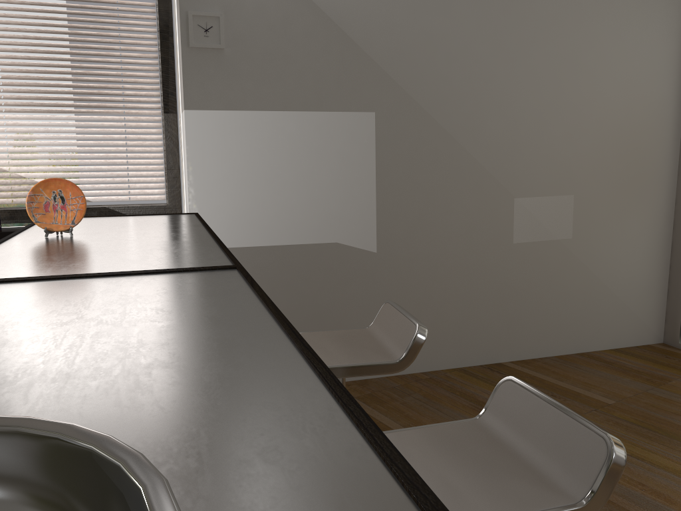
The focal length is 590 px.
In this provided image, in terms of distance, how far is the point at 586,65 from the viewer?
3.87 metres

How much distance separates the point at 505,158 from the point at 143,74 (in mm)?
2267

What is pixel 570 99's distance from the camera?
3.87m

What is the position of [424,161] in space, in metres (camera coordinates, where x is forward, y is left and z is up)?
(3.63, -0.52, 0.58)

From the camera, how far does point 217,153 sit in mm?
3254

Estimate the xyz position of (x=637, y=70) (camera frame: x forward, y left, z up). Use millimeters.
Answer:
(3998, -2013, 1251)

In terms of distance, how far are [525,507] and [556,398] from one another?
8.28 ft

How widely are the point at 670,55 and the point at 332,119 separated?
97.5 inches

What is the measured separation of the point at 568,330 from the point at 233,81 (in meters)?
2.80

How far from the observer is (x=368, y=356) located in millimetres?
1934

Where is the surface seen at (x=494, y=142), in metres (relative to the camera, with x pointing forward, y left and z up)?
(3.76, -0.98, 0.72)

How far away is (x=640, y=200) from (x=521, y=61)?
1368 millimetres

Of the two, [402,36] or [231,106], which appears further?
[402,36]

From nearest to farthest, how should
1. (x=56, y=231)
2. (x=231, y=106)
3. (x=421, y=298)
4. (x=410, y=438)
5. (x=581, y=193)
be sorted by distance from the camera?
(x=410, y=438) < (x=56, y=231) < (x=231, y=106) < (x=421, y=298) < (x=581, y=193)

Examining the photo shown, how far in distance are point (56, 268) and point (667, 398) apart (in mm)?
3360

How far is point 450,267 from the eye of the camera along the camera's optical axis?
380 centimetres

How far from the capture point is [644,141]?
4106 millimetres

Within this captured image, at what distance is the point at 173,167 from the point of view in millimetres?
3451

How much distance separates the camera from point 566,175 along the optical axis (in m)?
3.96

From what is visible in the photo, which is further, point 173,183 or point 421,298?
point 421,298

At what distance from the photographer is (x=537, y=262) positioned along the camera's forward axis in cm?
399

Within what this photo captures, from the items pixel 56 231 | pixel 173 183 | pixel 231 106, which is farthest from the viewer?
pixel 173 183
